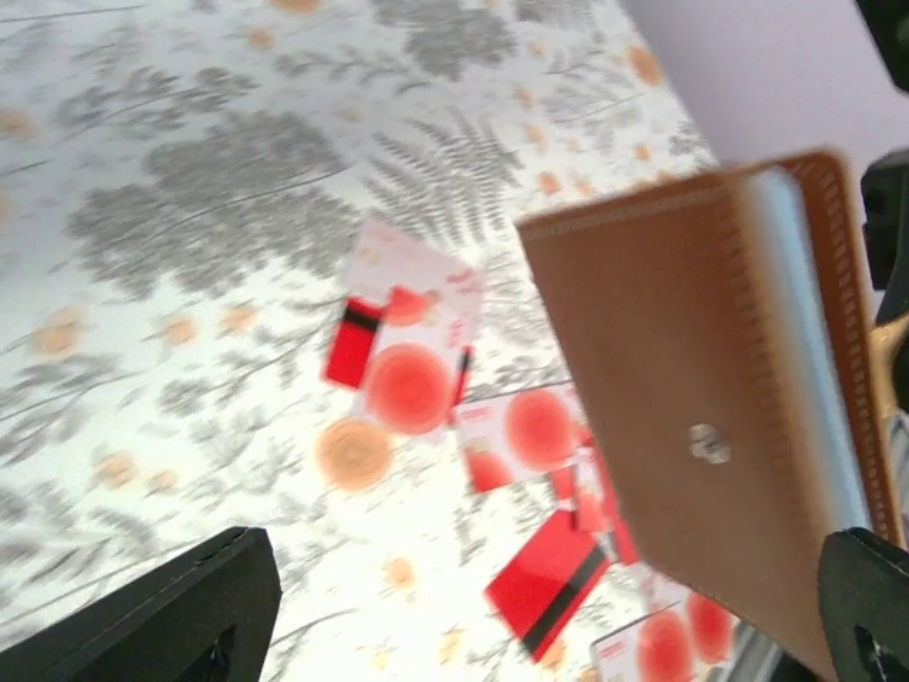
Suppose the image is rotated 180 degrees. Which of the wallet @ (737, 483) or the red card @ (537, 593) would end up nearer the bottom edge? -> The wallet
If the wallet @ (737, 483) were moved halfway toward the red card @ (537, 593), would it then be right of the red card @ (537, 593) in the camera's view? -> Yes
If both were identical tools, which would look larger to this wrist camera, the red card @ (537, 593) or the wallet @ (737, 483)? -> The wallet
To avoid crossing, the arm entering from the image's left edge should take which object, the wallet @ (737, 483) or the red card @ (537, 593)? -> The red card
